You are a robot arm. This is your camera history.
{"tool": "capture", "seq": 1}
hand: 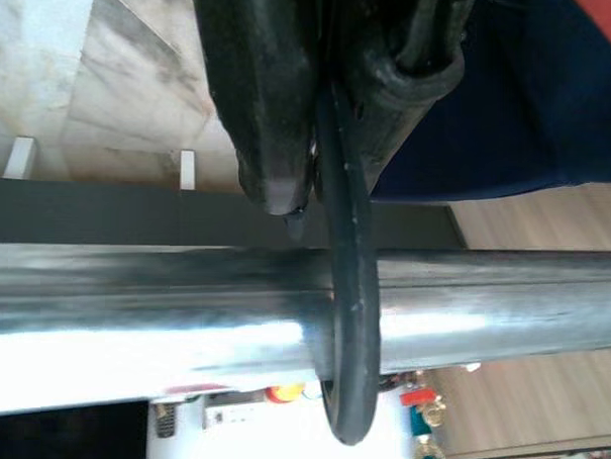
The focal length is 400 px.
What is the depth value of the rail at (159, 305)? 78 mm
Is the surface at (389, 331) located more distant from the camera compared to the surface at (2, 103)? no
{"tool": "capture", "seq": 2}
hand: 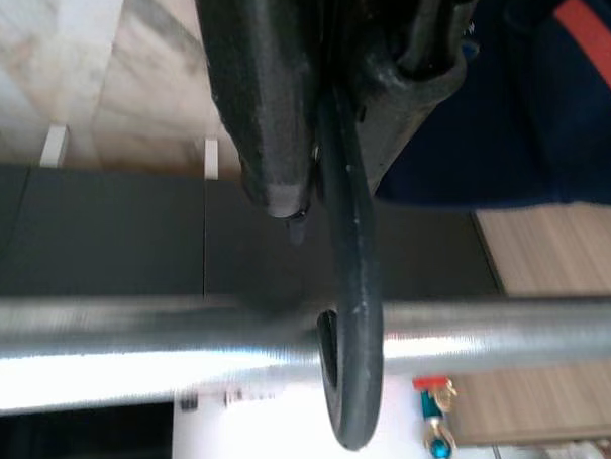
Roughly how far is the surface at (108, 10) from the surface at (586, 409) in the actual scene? 1306 mm
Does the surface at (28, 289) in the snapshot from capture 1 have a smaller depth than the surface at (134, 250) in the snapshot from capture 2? yes
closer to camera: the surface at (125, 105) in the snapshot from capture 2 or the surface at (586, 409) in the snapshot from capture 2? the surface at (586, 409) in the snapshot from capture 2
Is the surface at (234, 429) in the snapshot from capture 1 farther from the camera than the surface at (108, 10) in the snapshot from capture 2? yes
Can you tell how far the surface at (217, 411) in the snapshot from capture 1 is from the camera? 1017 mm
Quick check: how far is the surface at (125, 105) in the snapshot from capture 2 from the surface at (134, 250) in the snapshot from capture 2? 431 mm
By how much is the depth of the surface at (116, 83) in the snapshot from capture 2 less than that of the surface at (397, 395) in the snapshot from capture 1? 271 mm
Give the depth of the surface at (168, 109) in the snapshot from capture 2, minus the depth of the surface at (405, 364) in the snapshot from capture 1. 985 mm
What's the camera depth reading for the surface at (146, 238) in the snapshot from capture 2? 863 mm
